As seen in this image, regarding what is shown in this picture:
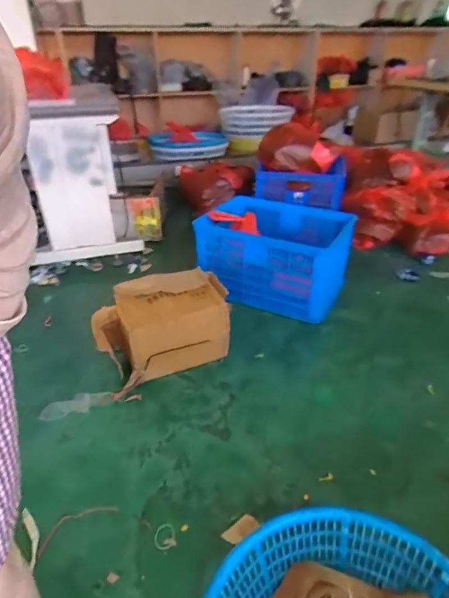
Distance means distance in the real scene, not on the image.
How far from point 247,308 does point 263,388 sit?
1.374ft

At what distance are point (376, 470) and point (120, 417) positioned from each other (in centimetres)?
74.8

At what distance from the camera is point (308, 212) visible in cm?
187.2

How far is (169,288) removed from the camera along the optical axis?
132.5 cm

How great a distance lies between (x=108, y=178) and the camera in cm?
182.0

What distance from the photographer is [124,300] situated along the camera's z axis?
130.8 cm

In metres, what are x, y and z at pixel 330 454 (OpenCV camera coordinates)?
(0.302, 0.442, 1.134)

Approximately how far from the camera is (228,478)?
3.386 ft

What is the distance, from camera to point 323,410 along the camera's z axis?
1.276 metres

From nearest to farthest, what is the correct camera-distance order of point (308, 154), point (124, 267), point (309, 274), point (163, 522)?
point (163, 522), point (309, 274), point (124, 267), point (308, 154)

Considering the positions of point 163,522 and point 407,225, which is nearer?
point 163,522

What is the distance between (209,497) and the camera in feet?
3.269

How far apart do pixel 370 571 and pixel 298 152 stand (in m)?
2.044

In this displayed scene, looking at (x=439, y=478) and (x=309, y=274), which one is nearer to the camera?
(x=439, y=478)

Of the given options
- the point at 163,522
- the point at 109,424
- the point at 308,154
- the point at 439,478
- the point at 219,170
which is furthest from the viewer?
the point at 219,170

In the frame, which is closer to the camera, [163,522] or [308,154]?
[163,522]

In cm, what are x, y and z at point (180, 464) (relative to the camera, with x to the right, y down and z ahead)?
(-11.9, 44.6, 107.2)

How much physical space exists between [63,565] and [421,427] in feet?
3.323

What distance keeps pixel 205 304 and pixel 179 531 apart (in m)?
0.646

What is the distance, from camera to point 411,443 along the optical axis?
1.151 m

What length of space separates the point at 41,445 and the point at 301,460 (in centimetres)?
72.0

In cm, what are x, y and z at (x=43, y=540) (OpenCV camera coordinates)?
(-40.8, 54.5, 89.7)

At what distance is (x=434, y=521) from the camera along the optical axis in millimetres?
971
